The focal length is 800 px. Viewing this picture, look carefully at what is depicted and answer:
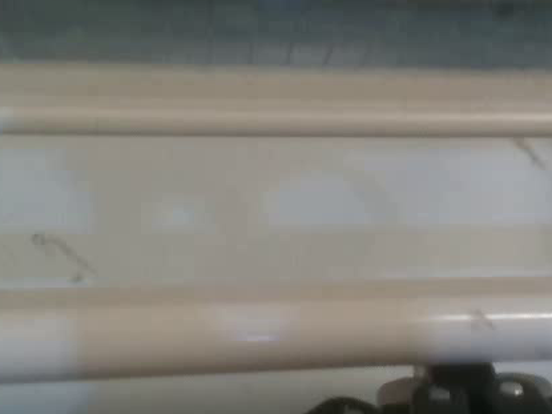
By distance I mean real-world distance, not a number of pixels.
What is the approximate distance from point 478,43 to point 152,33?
0.545ft

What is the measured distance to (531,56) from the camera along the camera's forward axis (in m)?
0.42

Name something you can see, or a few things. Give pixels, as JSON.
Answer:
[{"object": "handle bar", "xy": [276, 329]}]

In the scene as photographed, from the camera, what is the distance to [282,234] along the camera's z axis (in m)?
0.35

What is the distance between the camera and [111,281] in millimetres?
327

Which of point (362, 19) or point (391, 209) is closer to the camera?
point (391, 209)

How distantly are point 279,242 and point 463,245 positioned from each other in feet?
0.27

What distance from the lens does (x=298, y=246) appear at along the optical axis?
35.2cm

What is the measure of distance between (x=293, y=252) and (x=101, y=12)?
156mm

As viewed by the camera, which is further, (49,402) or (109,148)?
(109,148)

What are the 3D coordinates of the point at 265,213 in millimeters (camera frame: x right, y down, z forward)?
(-5, 3, 357)

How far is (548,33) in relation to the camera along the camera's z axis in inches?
16.68

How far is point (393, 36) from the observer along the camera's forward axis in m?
0.41

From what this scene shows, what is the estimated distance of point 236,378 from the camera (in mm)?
316

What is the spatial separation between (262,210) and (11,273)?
107mm

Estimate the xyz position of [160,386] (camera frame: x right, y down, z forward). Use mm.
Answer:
(-44, 68, 306)

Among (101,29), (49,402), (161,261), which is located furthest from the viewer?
(101,29)

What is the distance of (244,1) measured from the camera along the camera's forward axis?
0.41 metres
